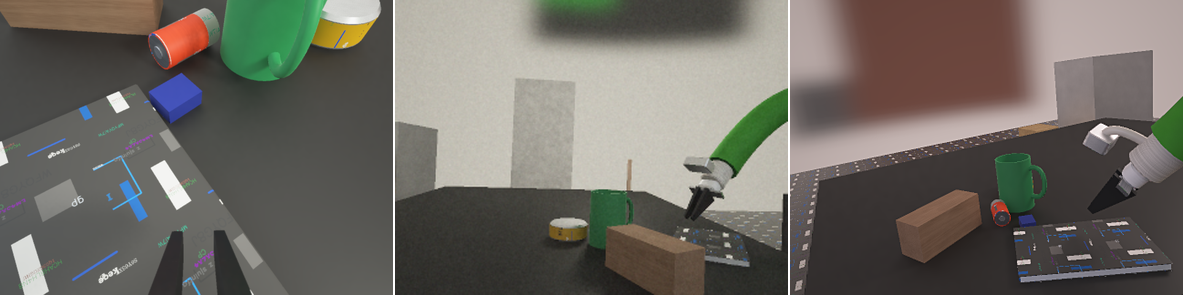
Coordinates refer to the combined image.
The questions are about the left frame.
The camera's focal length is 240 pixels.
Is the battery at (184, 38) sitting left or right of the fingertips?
Hmm, left.
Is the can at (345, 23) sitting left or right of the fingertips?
Hmm, right.
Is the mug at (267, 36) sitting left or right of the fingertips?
Hmm, right.
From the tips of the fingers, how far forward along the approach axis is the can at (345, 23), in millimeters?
Something like 154 mm.
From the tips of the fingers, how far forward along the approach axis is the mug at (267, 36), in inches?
It's 4.4 in.
